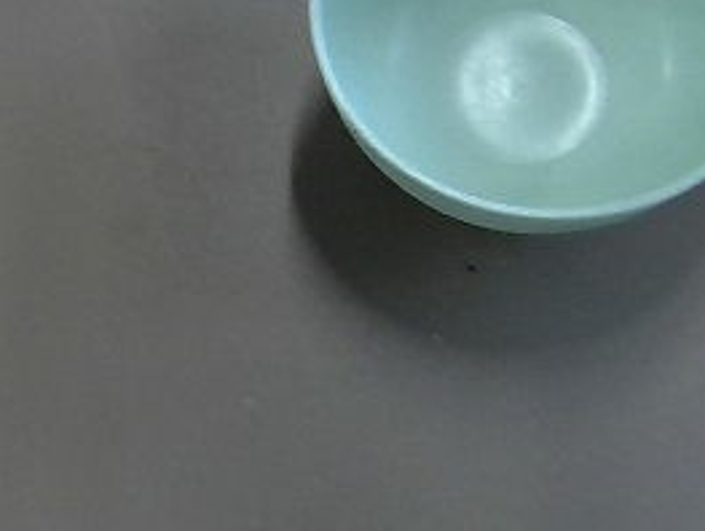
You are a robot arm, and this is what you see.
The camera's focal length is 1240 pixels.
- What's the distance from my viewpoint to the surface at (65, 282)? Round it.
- About 39 centimetres.
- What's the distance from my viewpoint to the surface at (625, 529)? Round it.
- About 37 centimetres.
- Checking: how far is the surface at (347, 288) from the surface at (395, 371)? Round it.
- About 3 centimetres.
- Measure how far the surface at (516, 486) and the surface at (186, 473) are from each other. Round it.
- About 10 centimetres.
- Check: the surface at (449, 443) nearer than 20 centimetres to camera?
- No.
